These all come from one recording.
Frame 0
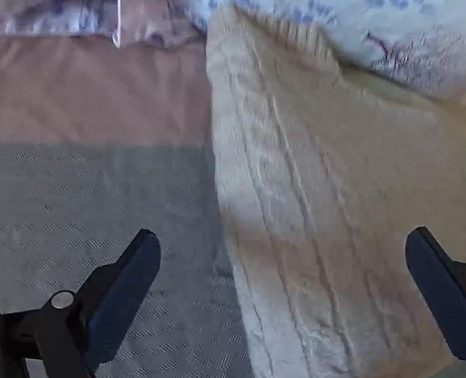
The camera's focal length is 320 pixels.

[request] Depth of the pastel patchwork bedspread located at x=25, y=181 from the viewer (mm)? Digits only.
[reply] 128
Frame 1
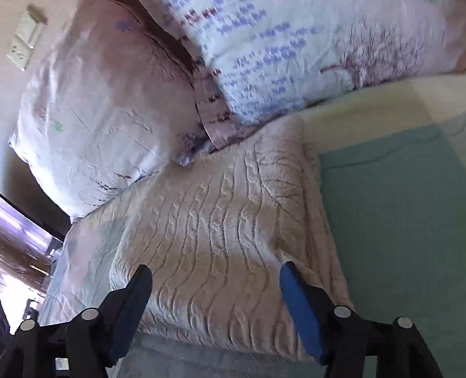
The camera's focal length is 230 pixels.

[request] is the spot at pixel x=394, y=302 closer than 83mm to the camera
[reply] no
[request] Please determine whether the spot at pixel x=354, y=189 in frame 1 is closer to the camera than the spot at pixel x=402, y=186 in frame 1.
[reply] no
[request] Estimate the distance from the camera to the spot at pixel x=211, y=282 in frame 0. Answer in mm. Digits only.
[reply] 151
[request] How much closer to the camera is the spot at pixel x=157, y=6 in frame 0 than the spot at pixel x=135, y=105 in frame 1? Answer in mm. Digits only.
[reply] 147
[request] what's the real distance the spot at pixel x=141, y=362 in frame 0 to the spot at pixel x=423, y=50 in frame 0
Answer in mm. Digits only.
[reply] 334
